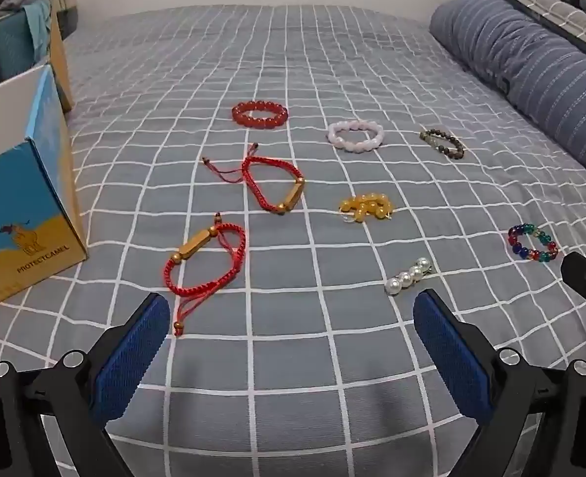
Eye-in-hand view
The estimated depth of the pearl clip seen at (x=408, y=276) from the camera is 8 inches.
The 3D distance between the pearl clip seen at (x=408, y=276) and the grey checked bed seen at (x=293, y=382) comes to 4 inches.
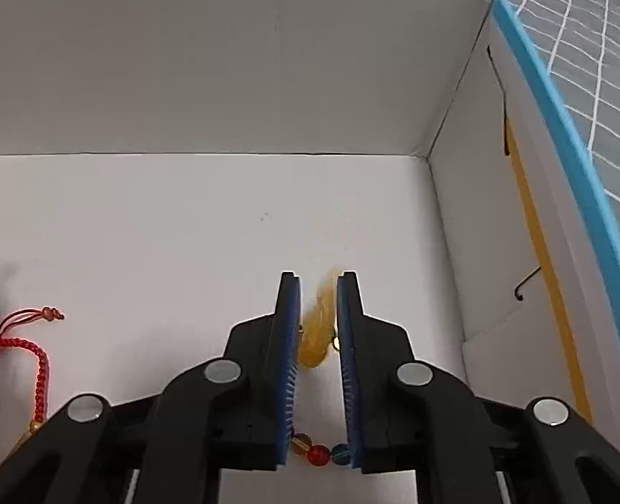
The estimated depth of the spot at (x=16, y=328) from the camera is 7 inches.
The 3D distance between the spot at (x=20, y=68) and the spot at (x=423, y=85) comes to 8 inches.
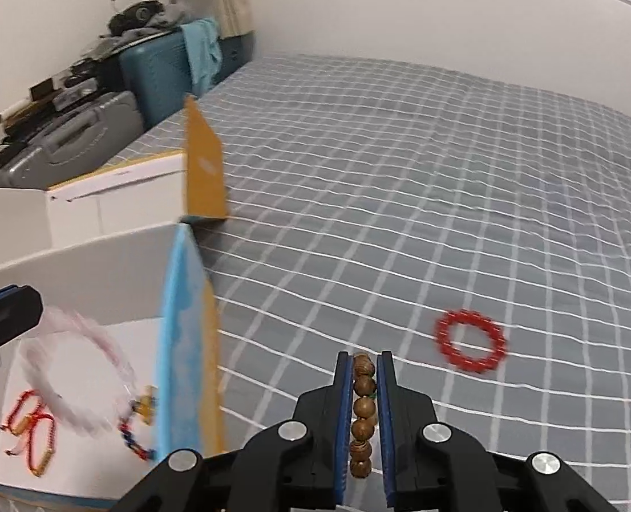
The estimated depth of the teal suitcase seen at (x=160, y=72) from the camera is 34 inches.
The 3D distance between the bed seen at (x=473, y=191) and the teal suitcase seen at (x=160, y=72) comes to 36 inches.
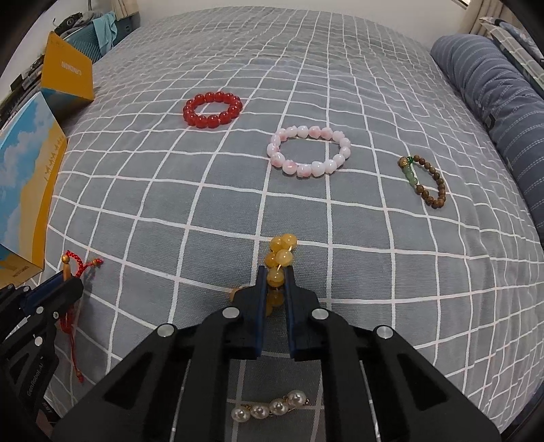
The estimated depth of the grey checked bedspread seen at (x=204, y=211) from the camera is 6 inches.
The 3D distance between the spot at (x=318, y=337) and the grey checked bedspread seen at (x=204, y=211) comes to 5 inches.
